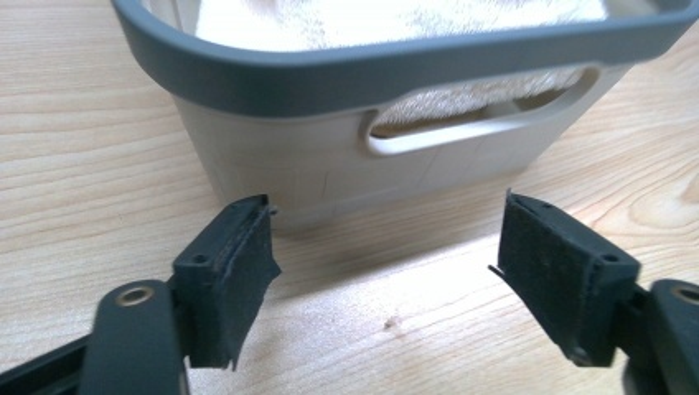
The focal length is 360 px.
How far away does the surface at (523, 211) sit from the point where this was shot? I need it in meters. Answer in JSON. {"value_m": 0.089}
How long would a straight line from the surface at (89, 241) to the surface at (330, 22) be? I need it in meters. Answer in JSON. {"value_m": 0.126}
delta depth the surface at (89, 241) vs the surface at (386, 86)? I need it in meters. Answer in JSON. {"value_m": 0.054}
